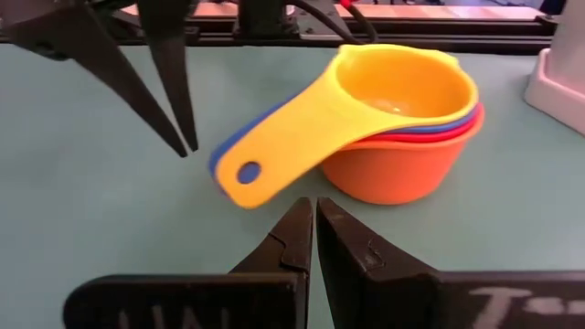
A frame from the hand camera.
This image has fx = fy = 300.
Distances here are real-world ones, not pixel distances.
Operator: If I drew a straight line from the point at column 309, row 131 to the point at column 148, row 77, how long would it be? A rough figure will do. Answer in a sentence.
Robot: I get 19 cm.
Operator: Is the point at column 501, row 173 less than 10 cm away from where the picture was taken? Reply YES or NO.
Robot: NO.
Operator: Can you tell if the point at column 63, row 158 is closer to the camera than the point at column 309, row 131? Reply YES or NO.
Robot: NO.
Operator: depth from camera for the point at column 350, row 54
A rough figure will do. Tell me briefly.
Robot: 16 cm.
